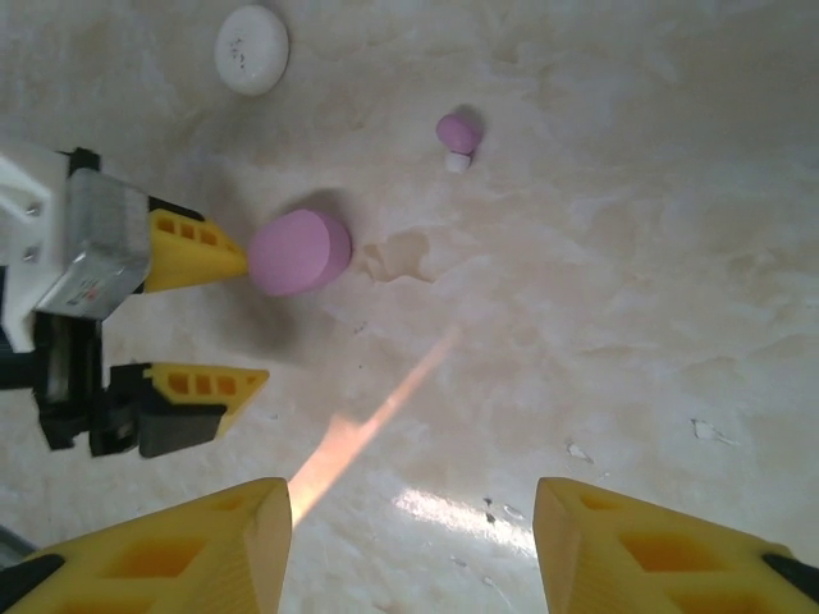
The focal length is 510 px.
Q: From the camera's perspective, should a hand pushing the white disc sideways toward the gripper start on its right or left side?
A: Left
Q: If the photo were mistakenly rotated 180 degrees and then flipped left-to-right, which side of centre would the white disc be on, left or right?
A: Left
